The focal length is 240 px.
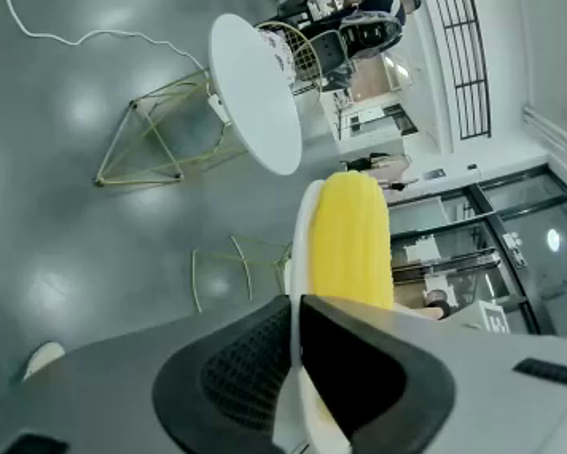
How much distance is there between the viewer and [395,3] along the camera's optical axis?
116.6cm

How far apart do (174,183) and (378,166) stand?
4.666 meters

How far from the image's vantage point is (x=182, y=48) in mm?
1186

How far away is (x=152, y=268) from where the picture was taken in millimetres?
956

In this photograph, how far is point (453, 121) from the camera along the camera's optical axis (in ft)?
14.390

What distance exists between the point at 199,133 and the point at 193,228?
568mm

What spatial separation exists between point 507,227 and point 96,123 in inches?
219.67

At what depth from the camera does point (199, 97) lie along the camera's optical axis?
1.329 metres

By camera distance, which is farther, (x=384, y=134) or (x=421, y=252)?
(x=384, y=134)

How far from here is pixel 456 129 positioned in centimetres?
450.6

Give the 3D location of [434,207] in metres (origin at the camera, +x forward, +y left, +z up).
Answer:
(4.518, -3.123, 0.307)

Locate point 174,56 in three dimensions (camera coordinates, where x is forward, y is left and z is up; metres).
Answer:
(1.126, 0.662, 0.977)

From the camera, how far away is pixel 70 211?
670 mm

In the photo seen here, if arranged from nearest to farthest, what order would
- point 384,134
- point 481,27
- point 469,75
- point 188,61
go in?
point 188,61 < point 481,27 < point 469,75 < point 384,134

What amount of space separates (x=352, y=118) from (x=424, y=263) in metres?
4.345

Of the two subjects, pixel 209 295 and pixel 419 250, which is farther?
pixel 419 250

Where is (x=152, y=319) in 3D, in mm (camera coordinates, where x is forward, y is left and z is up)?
(919, 530, -391)

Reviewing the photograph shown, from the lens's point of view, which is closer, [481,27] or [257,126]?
[257,126]

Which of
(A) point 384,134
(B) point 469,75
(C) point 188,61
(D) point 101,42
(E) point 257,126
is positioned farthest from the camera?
(A) point 384,134

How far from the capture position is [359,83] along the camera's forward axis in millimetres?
5791

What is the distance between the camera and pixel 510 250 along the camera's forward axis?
10.067ft

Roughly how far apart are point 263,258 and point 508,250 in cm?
399.0

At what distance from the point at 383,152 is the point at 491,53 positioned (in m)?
3.354
